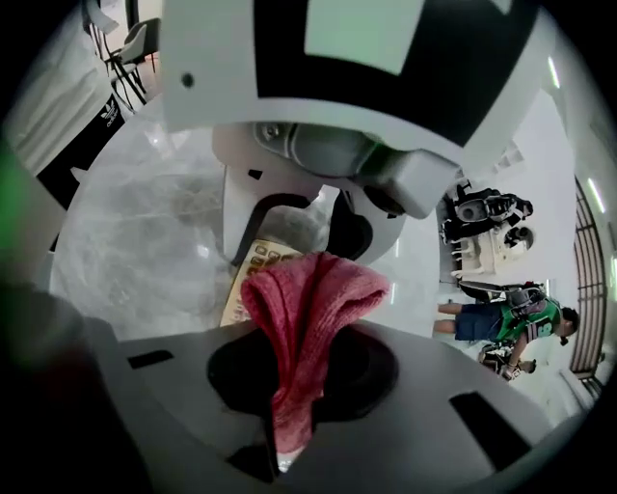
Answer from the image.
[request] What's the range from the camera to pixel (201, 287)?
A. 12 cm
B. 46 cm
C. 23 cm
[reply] A.
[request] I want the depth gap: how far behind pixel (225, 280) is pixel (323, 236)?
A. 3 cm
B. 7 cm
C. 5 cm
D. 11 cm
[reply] C.
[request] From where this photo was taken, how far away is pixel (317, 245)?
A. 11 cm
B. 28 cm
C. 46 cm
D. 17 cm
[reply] D.
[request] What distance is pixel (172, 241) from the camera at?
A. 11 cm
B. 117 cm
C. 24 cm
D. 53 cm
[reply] A.
